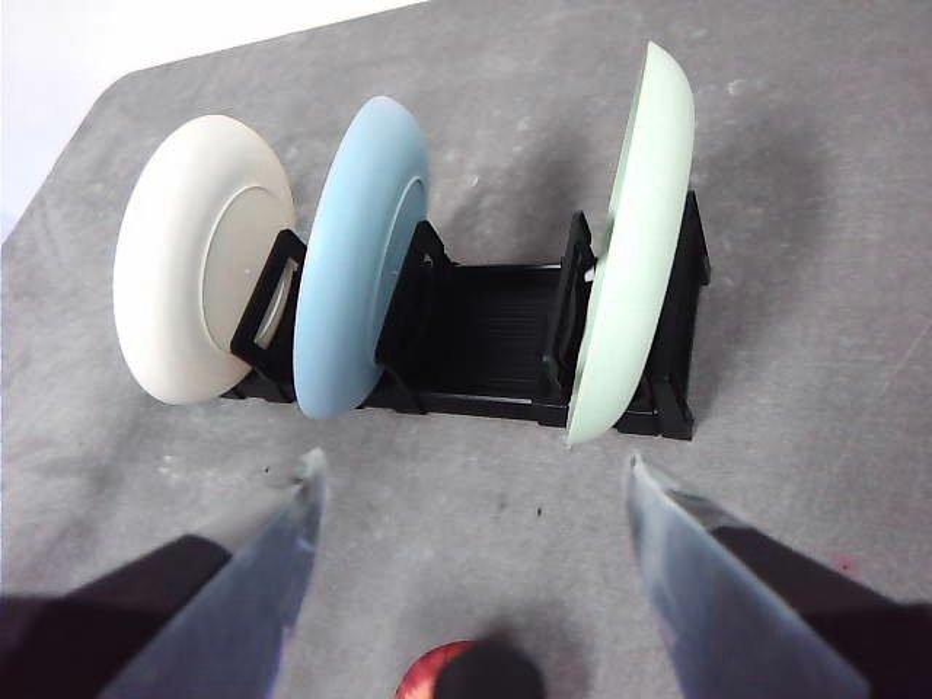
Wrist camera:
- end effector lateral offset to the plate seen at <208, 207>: left 16.2 cm
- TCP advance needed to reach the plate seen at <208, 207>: 28.7 cm
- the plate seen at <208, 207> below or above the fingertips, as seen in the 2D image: above
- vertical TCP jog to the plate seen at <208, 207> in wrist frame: up 0.7 cm
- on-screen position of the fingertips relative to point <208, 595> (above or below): above
